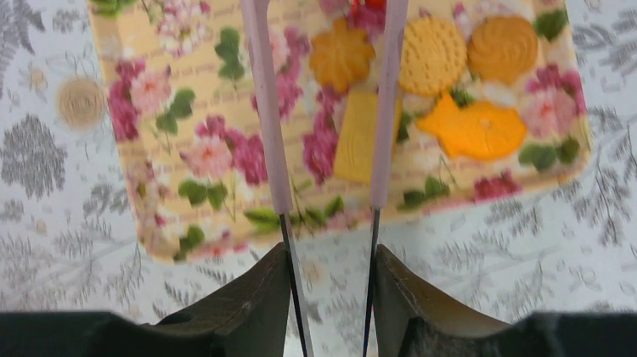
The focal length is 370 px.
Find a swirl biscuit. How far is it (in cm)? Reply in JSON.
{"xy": [503, 41], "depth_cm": 21.4}
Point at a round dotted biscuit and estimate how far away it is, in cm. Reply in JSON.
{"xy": [433, 63], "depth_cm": 22.2}
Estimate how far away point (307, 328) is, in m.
0.26
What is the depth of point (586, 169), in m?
0.23
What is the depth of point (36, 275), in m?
0.28
